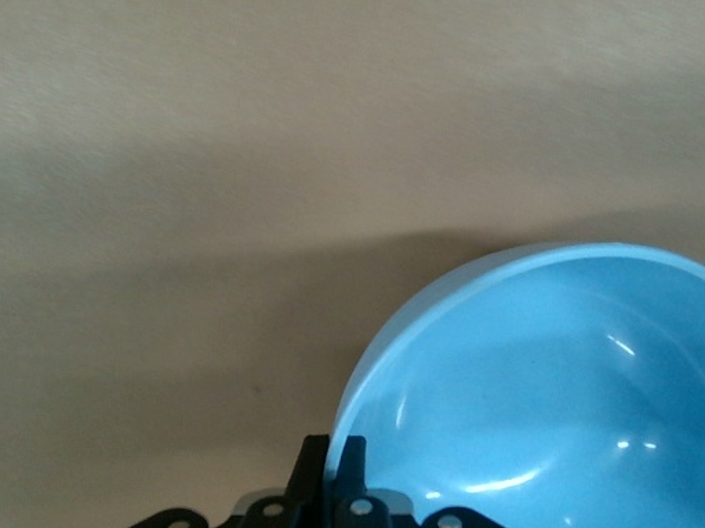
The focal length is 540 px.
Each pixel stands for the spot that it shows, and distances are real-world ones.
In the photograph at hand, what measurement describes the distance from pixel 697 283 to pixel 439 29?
0.359 ft

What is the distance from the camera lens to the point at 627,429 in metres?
0.173

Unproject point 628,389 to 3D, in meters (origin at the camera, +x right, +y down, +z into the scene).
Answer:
(0.090, 0.041, 0.172)

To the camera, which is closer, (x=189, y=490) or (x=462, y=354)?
(x=462, y=354)

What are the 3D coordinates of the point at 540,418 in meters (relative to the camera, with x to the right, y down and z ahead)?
(0.064, 0.053, 0.181)

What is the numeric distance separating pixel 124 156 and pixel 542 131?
14.5 centimetres

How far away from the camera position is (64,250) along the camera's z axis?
197mm

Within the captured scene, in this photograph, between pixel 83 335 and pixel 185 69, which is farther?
pixel 83 335

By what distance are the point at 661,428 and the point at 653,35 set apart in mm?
129

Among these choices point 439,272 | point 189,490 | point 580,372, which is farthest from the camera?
point 189,490

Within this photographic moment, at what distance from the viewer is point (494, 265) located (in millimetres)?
132

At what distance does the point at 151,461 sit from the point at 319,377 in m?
0.080

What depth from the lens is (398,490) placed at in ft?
0.584

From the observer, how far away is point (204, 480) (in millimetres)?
221

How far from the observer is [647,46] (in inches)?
6.89

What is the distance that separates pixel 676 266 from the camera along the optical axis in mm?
131

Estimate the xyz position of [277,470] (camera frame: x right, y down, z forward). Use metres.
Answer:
(-0.030, 0.085, 0.219)

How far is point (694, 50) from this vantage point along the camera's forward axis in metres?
0.175

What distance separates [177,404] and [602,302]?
0.160 m

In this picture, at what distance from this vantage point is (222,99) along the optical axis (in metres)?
0.182

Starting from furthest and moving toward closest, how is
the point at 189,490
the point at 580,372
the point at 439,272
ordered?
the point at 189,490, the point at 439,272, the point at 580,372

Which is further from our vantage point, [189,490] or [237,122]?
[189,490]

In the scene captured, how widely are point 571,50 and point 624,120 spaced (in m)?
0.031
